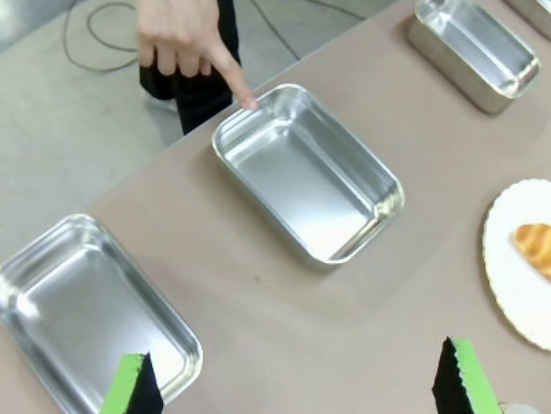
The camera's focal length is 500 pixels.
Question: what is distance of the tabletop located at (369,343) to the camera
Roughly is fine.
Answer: 49 centimeters.

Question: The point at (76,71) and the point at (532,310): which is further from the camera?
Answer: The point at (76,71).

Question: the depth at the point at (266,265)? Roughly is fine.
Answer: 50 centimeters.

